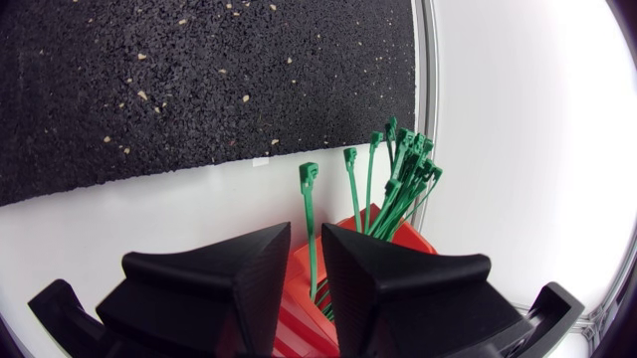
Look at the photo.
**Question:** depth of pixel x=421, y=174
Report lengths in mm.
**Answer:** 154 mm.

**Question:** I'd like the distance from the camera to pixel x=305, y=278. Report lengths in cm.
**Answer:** 12.6 cm.

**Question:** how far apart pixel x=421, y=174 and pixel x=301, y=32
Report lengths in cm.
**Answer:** 14.2 cm.

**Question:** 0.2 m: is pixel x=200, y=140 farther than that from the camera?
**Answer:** No.

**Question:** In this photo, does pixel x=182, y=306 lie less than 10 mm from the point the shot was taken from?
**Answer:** No.

